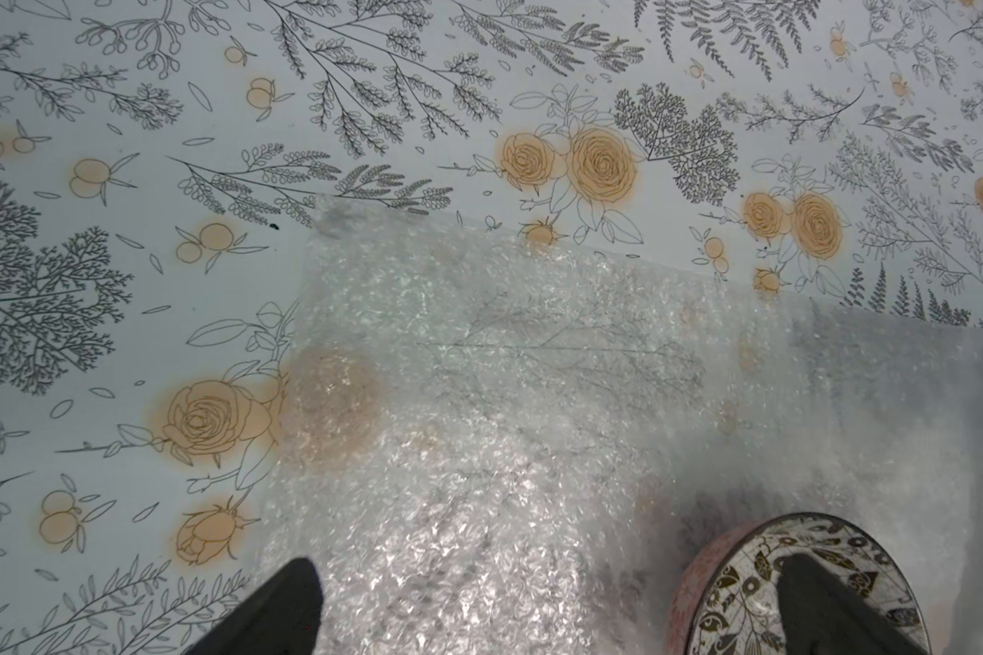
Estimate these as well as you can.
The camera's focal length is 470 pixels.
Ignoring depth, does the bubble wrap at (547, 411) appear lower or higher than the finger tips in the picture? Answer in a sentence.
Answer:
In the picture, the bubble wrap at (547, 411) appears higher than the finger tips.
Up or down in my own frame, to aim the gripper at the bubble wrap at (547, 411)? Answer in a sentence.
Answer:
Go down.
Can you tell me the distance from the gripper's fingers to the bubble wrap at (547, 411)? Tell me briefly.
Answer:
Distance from the fingertips to the bubble wrap: 5.0 inches.
